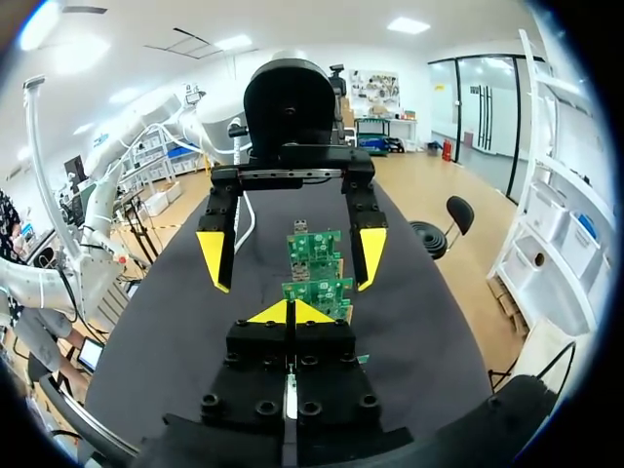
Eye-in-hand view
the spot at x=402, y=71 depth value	302 cm
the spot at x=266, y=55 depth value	288 cm
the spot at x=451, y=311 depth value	25 cm
